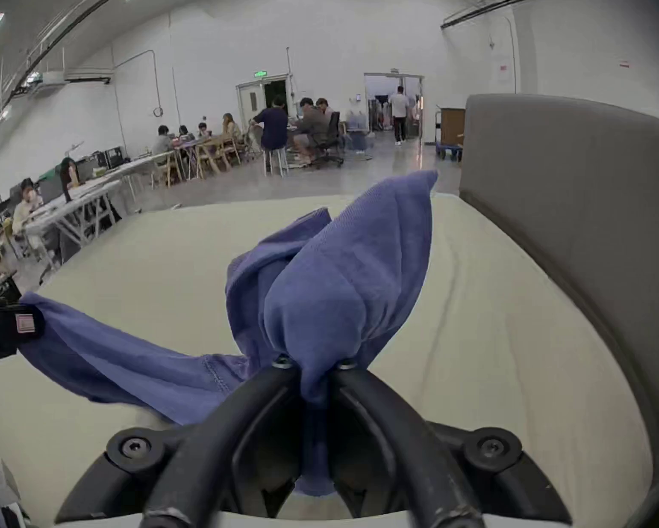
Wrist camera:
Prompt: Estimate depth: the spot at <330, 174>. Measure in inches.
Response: 140.0

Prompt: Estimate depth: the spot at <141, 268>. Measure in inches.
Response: 27.1

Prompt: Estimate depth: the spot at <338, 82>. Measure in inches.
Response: 208.4

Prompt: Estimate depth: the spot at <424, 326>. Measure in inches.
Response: 18.3

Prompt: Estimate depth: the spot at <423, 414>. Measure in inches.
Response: 12.4

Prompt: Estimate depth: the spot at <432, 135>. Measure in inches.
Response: 242.8

